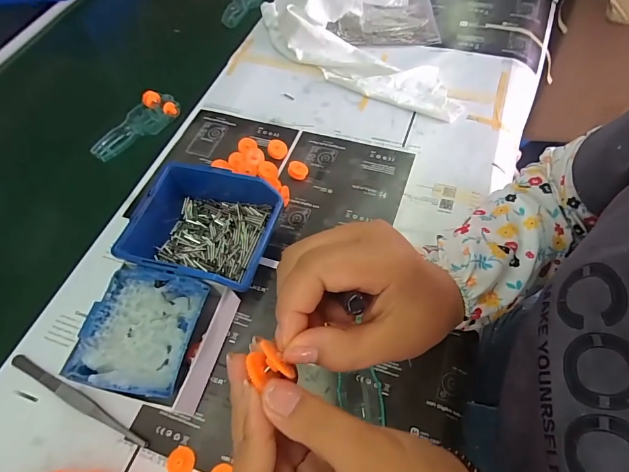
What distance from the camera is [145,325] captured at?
0.35 m

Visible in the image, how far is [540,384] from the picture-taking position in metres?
0.21

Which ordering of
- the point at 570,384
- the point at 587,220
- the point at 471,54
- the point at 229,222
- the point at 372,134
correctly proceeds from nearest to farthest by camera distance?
the point at 570,384 → the point at 587,220 → the point at 229,222 → the point at 372,134 → the point at 471,54

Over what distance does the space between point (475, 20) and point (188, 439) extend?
65.4 centimetres

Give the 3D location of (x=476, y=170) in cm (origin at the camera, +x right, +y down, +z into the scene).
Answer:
(18.8, -7.5, 42.3)

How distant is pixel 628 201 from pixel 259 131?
1.313 feet

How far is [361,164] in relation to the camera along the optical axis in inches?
17.64

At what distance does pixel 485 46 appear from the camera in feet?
1.73

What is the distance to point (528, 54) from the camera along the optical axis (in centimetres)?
52.1

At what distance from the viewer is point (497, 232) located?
27.5cm

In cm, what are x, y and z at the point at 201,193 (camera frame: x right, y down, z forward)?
(-12.1, -4.6, 42.2)

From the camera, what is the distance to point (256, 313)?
366 mm

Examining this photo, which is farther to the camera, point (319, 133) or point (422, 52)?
point (422, 52)

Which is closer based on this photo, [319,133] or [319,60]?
[319,133]

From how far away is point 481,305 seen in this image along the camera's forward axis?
9.35 inches

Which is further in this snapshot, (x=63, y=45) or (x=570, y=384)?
(x=63, y=45)

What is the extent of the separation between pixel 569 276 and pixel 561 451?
0.10 m

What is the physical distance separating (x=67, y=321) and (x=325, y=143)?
332 mm

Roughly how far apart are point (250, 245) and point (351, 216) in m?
0.11

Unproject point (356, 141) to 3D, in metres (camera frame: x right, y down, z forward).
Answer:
(0.053, -0.116, 0.469)

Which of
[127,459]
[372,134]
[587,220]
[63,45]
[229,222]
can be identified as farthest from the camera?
[63,45]

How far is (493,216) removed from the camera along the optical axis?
0.29 meters

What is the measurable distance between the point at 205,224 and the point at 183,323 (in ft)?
0.35
